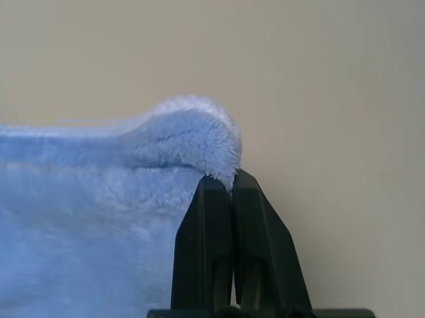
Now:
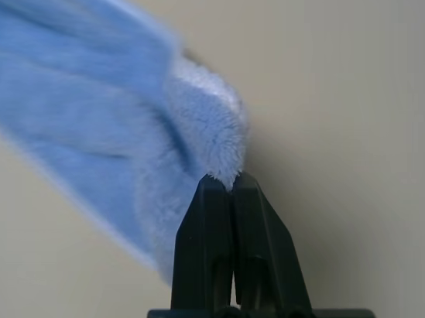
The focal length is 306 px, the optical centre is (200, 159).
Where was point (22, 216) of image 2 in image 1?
out of view
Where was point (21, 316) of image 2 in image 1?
out of view
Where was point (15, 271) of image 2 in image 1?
out of view
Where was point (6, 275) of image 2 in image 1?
out of view
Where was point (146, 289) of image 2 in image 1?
out of view
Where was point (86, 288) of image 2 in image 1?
out of view
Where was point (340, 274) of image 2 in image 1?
out of view
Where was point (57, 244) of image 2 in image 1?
out of view
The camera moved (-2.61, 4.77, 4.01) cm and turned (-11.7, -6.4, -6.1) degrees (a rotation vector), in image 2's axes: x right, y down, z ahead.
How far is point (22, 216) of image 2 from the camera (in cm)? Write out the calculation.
Same point in image 1: out of view, so can't triangulate
Depth by eye ≈ 24.1 cm
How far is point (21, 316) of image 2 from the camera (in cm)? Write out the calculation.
Same point in image 1: out of view, so can't triangulate
Depth by eye ≈ 23.8 cm
